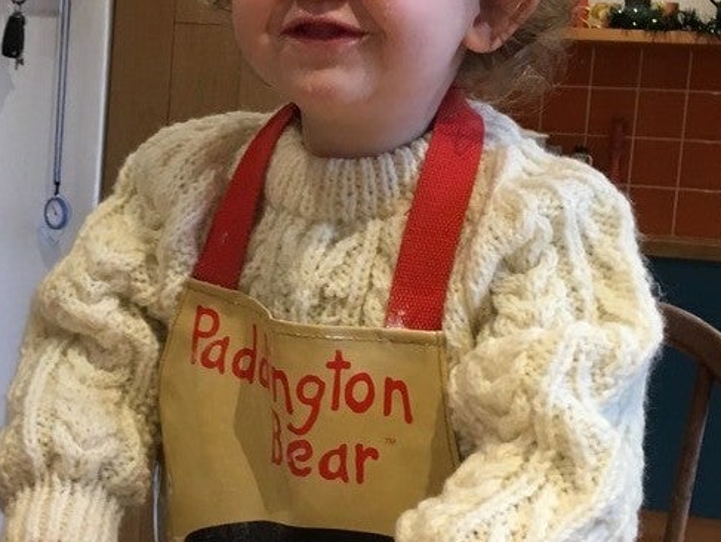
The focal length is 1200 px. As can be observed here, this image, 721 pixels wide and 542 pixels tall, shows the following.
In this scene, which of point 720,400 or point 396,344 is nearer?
point 396,344

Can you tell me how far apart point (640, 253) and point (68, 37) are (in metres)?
1.32

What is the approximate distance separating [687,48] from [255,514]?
3273mm

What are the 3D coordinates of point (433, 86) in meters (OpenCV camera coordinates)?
(0.04, -0.11, 0.73)

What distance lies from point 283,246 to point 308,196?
0.12ft

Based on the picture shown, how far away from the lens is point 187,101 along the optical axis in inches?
70.1

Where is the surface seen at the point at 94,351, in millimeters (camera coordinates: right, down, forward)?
(-172, 52, 763)

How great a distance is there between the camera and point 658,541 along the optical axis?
330 centimetres

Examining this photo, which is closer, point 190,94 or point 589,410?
point 589,410

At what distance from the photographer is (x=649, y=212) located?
12.5 ft

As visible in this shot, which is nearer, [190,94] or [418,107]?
[418,107]

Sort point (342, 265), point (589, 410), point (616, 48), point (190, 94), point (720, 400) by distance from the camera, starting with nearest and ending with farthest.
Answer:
point (589, 410), point (342, 265), point (190, 94), point (720, 400), point (616, 48)

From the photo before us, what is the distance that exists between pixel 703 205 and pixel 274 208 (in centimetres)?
320

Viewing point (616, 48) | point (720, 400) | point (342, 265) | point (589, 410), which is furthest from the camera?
point (616, 48)

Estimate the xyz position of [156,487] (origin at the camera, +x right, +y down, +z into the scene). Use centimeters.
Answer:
(-14, 15, 83)

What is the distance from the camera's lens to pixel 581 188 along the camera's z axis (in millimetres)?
686

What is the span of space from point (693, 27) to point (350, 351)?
10.1 ft

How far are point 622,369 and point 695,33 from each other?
309 cm

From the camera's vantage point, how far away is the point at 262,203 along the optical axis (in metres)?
0.77

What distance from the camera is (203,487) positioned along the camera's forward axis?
750 mm

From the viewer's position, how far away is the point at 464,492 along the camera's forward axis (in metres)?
0.59

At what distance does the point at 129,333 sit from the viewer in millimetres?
754

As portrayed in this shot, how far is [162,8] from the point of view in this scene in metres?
1.78
